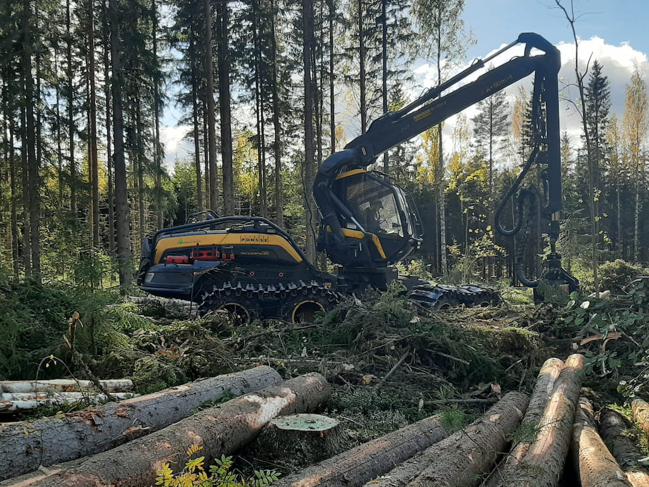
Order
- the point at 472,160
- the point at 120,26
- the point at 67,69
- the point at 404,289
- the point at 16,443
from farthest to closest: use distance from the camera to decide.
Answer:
1. the point at 472,160
2. the point at 67,69
3. the point at 120,26
4. the point at 404,289
5. the point at 16,443

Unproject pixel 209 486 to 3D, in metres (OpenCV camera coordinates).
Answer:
(-0.66, 1.38, 3.05)

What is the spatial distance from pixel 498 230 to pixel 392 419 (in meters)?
6.29

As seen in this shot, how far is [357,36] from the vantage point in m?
20.9

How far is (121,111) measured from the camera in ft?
48.0

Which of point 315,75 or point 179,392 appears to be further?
point 315,75

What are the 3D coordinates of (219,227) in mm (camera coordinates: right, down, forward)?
(-1990, -305, 10263)

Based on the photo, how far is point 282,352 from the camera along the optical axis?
6.60m

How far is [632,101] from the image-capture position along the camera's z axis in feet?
125

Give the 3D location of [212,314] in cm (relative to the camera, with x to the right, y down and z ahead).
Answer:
(-159, 101, 765)

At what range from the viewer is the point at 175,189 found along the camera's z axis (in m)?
21.6

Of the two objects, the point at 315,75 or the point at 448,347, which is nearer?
the point at 448,347

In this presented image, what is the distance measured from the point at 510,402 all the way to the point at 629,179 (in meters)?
48.0

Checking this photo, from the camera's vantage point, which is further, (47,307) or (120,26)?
(120,26)

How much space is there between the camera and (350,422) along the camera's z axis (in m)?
4.69

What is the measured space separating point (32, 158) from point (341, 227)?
10.0m

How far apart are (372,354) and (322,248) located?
4.25 m

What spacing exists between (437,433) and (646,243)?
160ft

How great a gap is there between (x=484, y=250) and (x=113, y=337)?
61.4ft

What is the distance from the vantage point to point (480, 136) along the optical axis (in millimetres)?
37412

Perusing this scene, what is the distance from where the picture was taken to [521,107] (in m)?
38.4

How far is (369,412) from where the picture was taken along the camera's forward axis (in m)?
5.03

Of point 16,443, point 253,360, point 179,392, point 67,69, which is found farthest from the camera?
point 67,69
